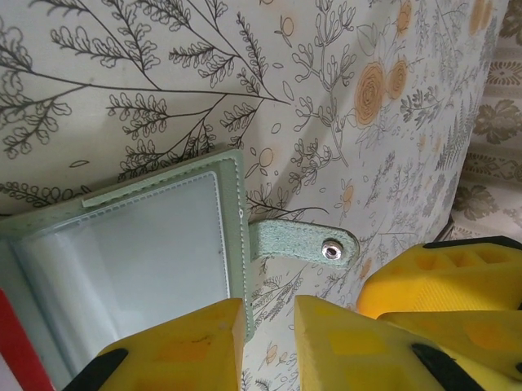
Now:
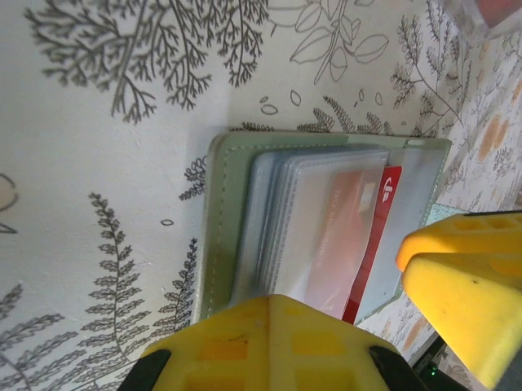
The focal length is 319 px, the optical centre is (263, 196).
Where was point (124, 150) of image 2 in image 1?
out of view
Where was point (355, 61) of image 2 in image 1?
out of view
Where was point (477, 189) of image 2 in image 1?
[381, 154]
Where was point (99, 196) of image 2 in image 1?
out of view
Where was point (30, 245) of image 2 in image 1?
out of view
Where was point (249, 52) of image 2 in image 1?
out of view
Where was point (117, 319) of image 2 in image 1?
out of view
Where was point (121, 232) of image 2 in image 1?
out of view
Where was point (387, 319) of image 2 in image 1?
[268, 343]
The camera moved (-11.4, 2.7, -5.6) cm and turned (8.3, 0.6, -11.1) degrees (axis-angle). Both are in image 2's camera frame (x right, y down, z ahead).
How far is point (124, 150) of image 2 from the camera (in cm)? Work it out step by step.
Same point in image 1: out of view, so can't triangulate
Estimated depth: about 6.3 cm
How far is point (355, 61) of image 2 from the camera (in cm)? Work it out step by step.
Same point in image 1: out of view, so can't triangulate
Estimated depth: about 10.4 cm
